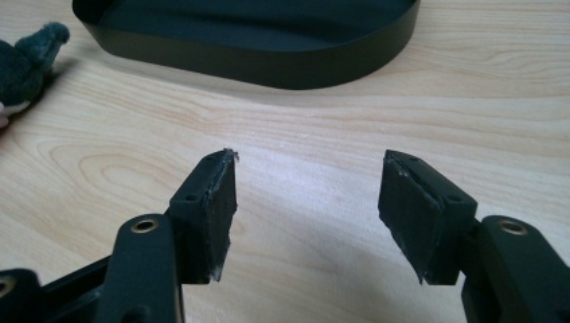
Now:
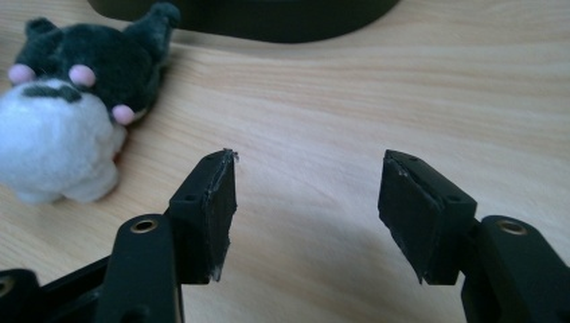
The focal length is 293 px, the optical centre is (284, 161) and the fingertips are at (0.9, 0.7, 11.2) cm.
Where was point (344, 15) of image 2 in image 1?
[349, 64]
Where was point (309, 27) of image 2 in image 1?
[314, 75]
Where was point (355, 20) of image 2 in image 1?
[360, 68]
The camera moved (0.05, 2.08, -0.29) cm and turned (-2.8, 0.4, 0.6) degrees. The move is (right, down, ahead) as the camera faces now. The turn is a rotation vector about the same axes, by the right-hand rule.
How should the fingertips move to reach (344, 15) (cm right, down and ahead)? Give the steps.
Same point in image 1: (349, 64)
Lens distortion: small
Without the rotation = (349, 64) rotated by (2.8, -0.4, -0.6) degrees = (347, 47)
Parallax in y = 47 - 15 = 32 px
Pixels from centre = 47 - 161 = -114 px
Depth = (focal length × move down - pixels from centre × move ahead) / parallax = (293 × 2.08 - (-114) × (-0.29)) / 32 = (609.44 - 33.06) / 32 = 576.38 / 32 = 18.0 cm
Right of the camera = (x - centre x) × depth / focal length = (344 - 284) × 18.0 / 293 = 3.7 cm
Down from the camera = (y - centre y) × depth / focal length = (15 - 161) × 18.0 / 293 = -9.0 cm
From the fingertips = (right, down, depth) - fingertips = (3.7, -9.0, 18.0) - (0.9, 0.7, 11.2) = (2.8, -9.7, 6.8) cm
Between the fingers? no
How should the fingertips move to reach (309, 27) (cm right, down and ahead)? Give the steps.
Same point in image 1: (314, 75)
Lens distortion: small
Without the rotation = (314, 75) rotated by (2.8, -0.4, -0.6) degrees = (311, 59)
Parallax in y = 59 - 27 = 32 px
Pixels from centre = 59 - 161 = -102 px
Depth = (focal length × move down - pixels from centre × move ahead) / parallax = (293 × 2.08 - (-102) × (-0.29)) / 32 = (609.44 - 29.58) / 32 = 579.86 / 32 = 18.1 cm
Right of the camera = (x - centre x) × depth / focal length = (309 - 284) × 18.1 / 293 = 1.5 cm
Down from the camera = (y - centre y) × depth / focal length = (27 - 161) × 18.1 / 293 = -8.3 cm
From the fingertips = (right, down, depth) - fingertips = (1.5, -8.3, 18.1) - (0.9, 0.7, 11.2) = (0.6, -9.0, 6.9) cm
Between the fingers? no
